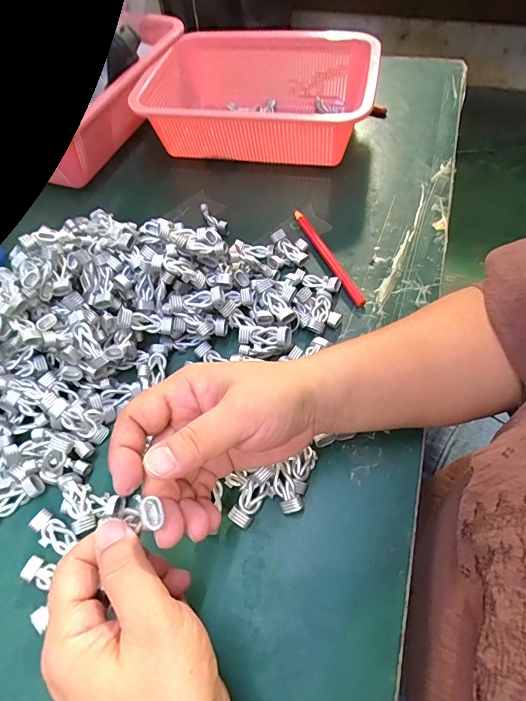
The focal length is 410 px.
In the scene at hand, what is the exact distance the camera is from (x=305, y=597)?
0.253m

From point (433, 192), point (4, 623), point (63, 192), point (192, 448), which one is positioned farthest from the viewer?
point (63, 192)

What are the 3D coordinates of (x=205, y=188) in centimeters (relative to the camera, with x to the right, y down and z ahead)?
(-6.6, -18.5, 46.9)

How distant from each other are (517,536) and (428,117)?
19.62 inches

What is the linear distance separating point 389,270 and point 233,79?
37.8 centimetres

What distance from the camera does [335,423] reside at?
253 millimetres

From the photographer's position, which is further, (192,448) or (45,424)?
(45,424)

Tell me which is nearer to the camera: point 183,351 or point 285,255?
point 183,351

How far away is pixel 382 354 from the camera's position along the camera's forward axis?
0.259m

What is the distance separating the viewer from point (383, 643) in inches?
9.37

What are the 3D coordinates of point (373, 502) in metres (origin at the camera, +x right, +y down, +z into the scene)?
(0.075, 0.104, 0.281)

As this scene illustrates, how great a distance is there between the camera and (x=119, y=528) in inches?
7.97

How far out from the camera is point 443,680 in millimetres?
245

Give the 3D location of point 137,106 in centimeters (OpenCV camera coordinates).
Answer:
(-13.6, -26.5, 44.4)

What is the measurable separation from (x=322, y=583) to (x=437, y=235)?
0.333 m

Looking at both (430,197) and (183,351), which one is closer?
(183,351)

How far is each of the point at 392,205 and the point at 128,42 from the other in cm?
35.0

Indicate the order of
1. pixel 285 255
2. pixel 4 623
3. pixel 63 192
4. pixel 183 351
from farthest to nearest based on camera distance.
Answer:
pixel 63 192, pixel 285 255, pixel 183 351, pixel 4 623

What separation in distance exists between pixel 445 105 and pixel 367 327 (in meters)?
0.358

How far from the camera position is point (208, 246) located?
35.5cm

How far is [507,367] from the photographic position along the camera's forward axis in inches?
10.64

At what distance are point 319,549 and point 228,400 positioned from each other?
0.133 meters

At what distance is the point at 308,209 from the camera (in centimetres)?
44.2
